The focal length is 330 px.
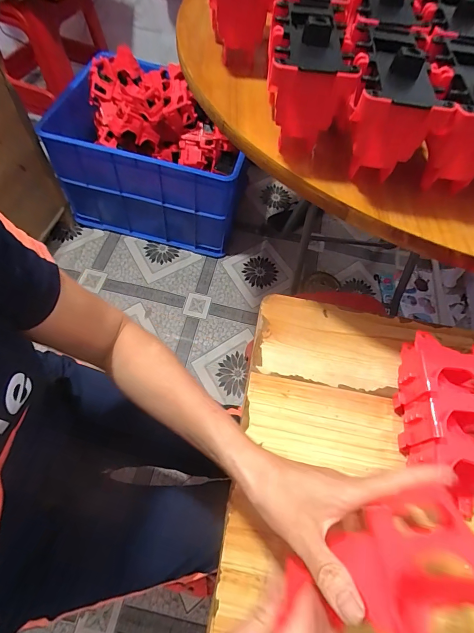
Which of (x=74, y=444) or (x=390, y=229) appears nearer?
(x=390, y=229)

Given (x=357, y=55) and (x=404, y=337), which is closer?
(x=357, y=55)

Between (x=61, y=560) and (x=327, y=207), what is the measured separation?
550 millimetres

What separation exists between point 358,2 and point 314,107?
0.678ft

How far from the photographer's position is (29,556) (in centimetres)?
41.5

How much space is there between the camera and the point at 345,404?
425mm

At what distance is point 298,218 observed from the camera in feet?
4.046

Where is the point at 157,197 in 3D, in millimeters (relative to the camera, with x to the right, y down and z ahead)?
(-247, -369, 1051)

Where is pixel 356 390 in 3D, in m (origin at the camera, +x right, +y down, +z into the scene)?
(0.157, 0.097, 0.435)

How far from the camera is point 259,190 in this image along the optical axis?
56.90 inches

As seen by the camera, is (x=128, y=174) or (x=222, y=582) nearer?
(x=222, y=582)

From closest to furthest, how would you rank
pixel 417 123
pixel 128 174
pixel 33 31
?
pixel 417 123, pixel 128 174, pixel 33 31

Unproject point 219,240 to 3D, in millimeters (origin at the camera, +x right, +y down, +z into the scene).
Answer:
(-61, -263, 1166)

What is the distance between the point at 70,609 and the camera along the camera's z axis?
15.62 inches

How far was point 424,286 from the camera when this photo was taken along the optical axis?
4.029 feet

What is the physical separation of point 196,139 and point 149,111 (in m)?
0.159

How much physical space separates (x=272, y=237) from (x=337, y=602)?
1.196 m

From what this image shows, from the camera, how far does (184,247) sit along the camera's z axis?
4.007ft

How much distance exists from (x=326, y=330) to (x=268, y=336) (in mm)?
86

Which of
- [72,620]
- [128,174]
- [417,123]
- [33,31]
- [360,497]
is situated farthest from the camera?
[33,31]

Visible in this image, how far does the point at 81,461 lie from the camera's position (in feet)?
1.577

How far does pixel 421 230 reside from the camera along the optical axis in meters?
0.338

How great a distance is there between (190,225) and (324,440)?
3.053ft
